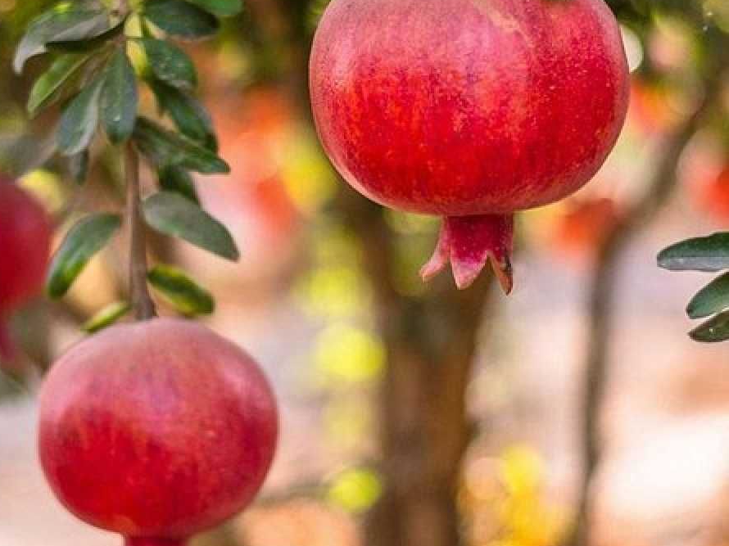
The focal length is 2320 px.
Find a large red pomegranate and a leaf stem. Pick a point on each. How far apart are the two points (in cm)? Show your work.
Large red pomegranate: at (465, 97), depth ~ 65.7 cm
Leaf stem: at (129, 152), depth ~ 83.2 cm
Gap in the image plane ~ 11.0 cm
Depth gap = 83.2 - 65.7 = 17.5 cm
Straight-line distance = sqrt(gap in the image plane**2 + depth gap**2) = sqrt(11.0**2 + 17.5**2) = 20.7 cm
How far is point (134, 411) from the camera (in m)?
0.768
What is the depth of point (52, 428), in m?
0.780
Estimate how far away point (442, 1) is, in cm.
66.1
